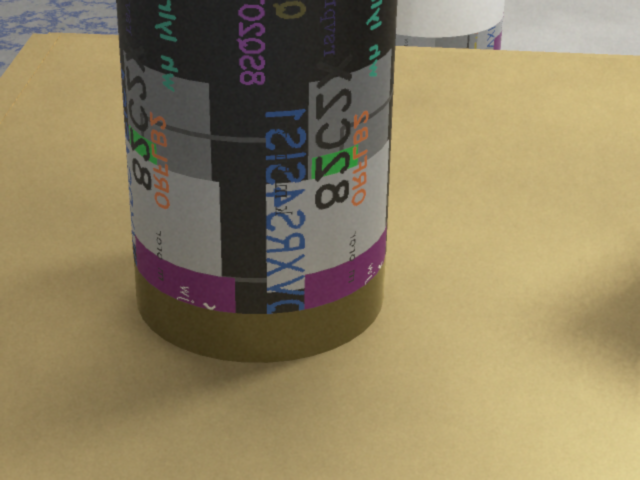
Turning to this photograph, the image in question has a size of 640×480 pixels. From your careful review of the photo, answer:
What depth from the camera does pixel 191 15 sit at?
0.960ft

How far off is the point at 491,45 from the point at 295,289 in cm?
32.9

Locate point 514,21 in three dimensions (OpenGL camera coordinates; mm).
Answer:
(157, 177, -1057)

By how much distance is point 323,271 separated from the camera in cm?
32.8

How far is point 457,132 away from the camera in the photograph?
1.508 ft

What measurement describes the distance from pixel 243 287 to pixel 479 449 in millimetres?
70

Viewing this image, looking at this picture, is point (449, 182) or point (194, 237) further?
point (449, 182)

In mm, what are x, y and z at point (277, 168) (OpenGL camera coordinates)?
(-10, 17, -309)

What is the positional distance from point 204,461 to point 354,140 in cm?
8.4

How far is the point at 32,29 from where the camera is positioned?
3.644 metres

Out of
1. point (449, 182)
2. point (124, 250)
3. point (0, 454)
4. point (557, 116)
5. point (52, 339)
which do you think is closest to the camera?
point (0, 454)

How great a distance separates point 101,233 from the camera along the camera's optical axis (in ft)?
1.293

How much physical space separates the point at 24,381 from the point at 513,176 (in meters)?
0.181

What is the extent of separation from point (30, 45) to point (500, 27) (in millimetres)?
231

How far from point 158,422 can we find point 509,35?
0.767 metres

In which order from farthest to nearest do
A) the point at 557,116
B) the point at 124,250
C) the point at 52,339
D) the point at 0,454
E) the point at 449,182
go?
the point at 557,116, the point at 449,182, the point at 124,250, the point at 52,339, the point at 0,454

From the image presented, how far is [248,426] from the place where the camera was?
0.314 m

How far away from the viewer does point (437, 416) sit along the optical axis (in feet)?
1.044

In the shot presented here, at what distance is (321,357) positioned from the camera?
33.9 centimetres

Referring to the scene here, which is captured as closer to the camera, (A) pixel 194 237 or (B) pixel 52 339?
(A) pixel 194 237

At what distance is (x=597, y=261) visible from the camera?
384 millimetres

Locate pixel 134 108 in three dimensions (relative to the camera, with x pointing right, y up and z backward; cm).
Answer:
(-4.5, 3.2, -31.9)
